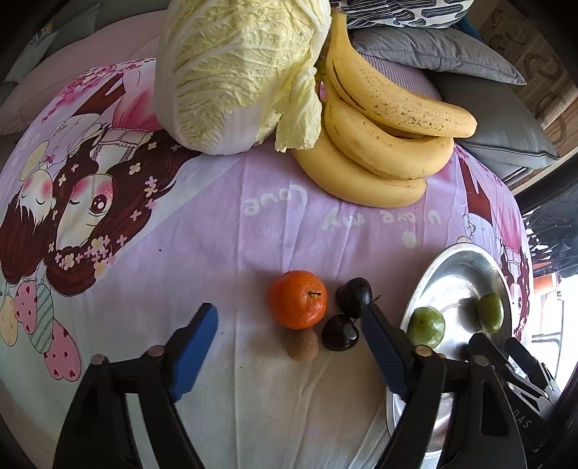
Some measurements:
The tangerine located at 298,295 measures 4.0 centimetres across.
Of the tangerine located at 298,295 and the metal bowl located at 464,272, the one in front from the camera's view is the tangerine.
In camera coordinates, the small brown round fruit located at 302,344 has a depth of 14.2 centimetres.
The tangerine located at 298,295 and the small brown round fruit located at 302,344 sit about 3.6 centimetres from each other.
